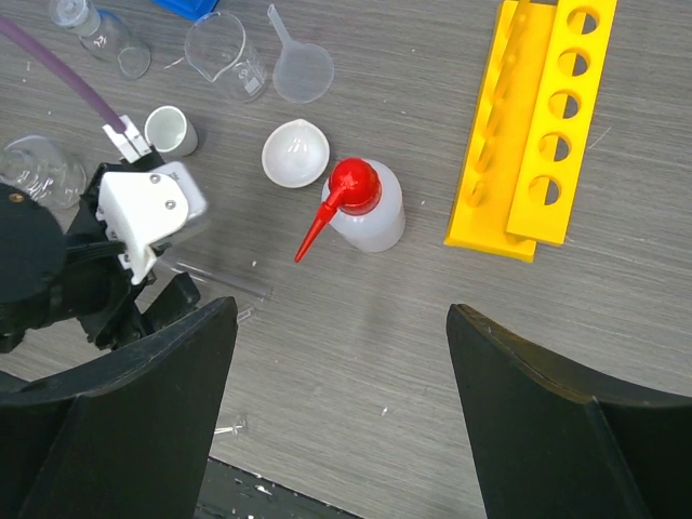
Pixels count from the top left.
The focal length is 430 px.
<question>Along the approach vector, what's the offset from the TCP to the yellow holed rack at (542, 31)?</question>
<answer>Approx. 30.5 cm</answer>
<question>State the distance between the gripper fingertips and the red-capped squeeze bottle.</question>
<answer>Approx. 13.2 cm</answer>
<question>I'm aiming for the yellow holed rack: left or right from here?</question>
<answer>Right</answer>
